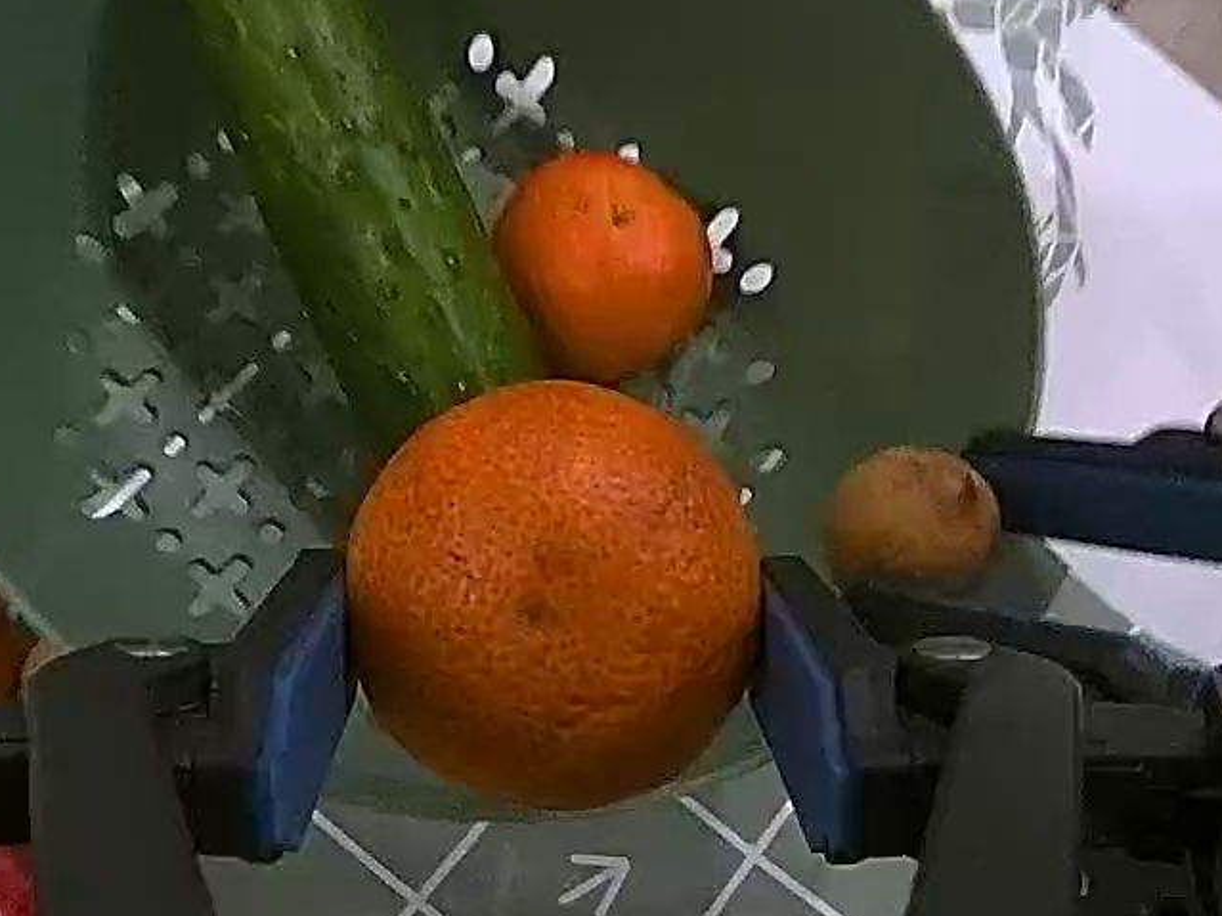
If this photo were rotated 90 degrees clockwise, would the cucumber seen at column 362, row 194 be below or above the small brown fruit seen at column 915, row 513? Above.
To swap the small brown fruit seen at column 915, row 513 and the cucumber seen at column 362, row 194, which way should someone at the camera slide the small brown fruit seen at column 915, row 513, right or left? Left.
Working up from the photo's lower edge, would the cucumber seen at column 362, row 194 be met sooner than the small brown fruit seen at column 915, row 513? No.
